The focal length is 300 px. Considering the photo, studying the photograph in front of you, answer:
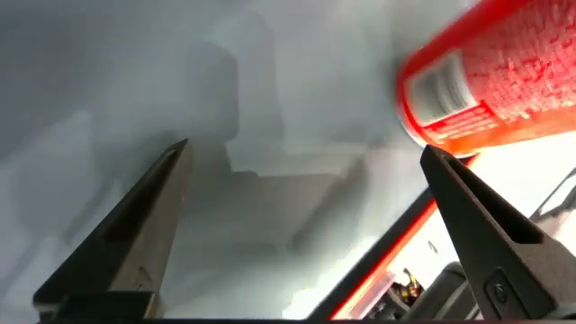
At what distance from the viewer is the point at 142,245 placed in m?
0.081

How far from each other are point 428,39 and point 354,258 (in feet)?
0.447

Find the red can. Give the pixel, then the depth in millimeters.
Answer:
(490,81), 114 millimeters

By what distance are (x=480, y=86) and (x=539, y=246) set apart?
0.069 metres

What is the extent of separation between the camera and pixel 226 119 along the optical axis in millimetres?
149

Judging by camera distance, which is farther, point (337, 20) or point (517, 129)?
point (337, 20)

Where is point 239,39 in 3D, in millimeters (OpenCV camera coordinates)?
(-24, -69, 156)

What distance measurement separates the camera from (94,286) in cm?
6.5

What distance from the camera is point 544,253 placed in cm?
7.5

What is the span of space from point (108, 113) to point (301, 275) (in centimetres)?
12.3

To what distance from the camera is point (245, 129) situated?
0.150 metres

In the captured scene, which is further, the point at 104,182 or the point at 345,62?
the point at 345,62

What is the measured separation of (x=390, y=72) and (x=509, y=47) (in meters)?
0.069

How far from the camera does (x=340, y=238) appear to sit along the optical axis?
155mm

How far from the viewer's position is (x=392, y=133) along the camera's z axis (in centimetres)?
16.5

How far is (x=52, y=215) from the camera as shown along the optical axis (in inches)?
5.11

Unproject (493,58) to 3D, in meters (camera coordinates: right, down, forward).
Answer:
(0.078, -0.042, 0.109)
